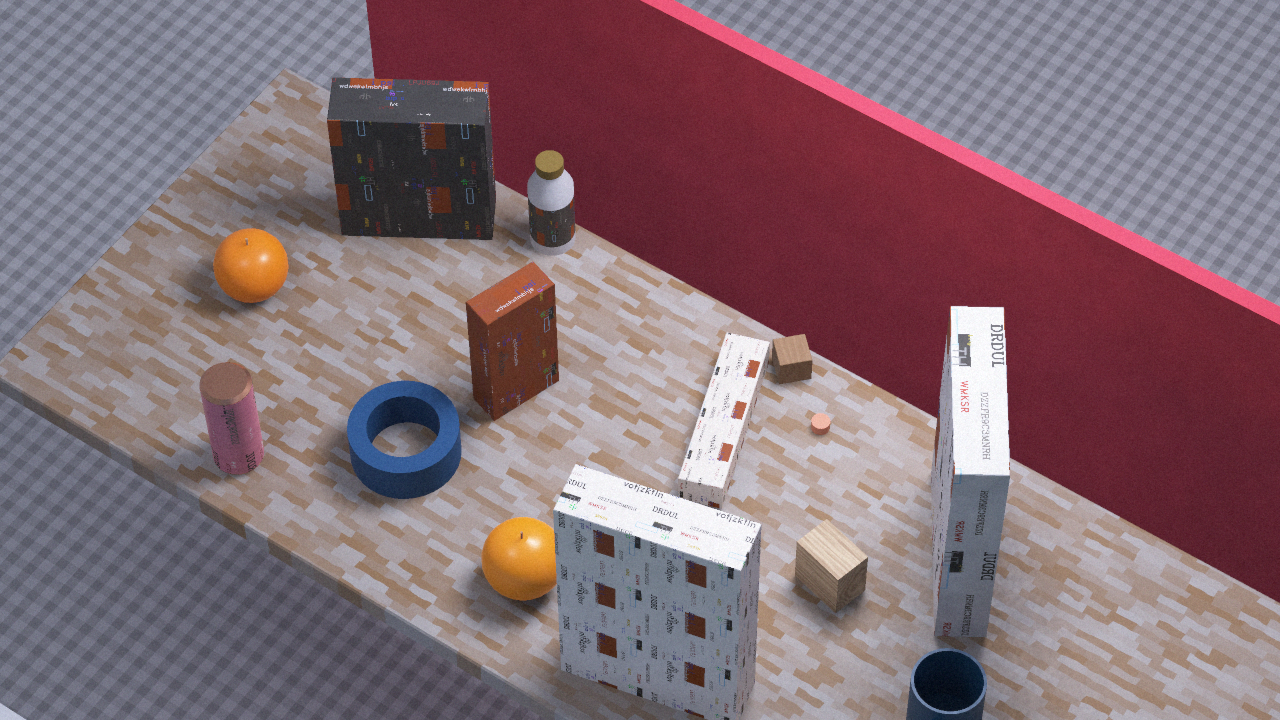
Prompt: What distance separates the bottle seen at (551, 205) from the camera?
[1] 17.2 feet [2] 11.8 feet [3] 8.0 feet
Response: 2

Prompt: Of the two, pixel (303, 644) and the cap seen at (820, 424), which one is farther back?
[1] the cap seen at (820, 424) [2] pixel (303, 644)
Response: 2

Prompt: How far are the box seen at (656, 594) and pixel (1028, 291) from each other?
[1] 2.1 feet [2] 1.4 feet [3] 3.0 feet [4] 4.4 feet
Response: 1

